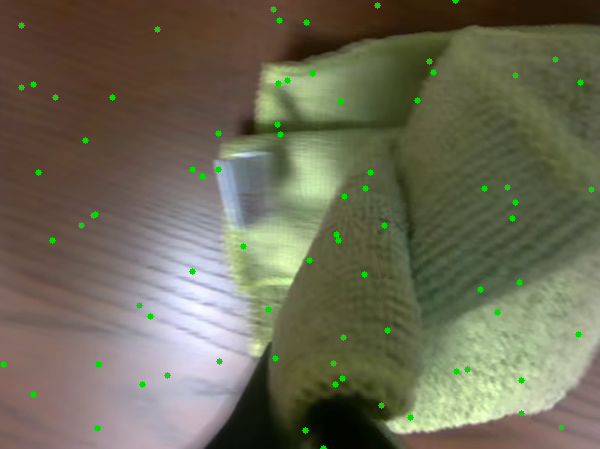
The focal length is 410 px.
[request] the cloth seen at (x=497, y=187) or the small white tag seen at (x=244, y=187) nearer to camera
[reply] the cloth
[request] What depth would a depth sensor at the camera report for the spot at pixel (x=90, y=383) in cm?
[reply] 19.7 centimetres
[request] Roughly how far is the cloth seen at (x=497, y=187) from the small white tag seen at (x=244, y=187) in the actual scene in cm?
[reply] 8.9 centimetres
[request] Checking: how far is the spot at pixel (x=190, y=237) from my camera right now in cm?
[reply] 17.1 centimetres
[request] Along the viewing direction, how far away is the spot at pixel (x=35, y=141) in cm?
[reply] 15.9 centimetres
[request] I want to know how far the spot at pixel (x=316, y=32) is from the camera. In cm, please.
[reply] 14.3 centimetres
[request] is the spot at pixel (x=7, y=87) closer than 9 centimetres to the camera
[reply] no
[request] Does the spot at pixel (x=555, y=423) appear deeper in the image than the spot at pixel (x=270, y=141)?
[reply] yes
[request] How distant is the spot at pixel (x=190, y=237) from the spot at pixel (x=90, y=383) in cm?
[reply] 9.7 centimetres
